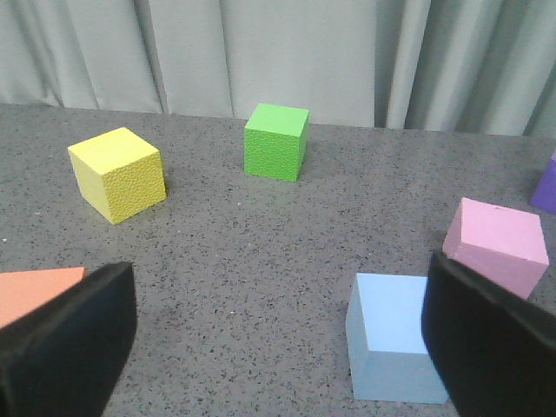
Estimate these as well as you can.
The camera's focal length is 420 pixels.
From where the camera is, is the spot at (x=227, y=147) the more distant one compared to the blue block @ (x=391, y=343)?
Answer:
Yes
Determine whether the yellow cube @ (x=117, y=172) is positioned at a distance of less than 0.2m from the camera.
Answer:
No
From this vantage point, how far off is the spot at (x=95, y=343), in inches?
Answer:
3.2in
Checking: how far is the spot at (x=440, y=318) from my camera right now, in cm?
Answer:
9.4cm
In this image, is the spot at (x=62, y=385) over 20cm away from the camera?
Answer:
No
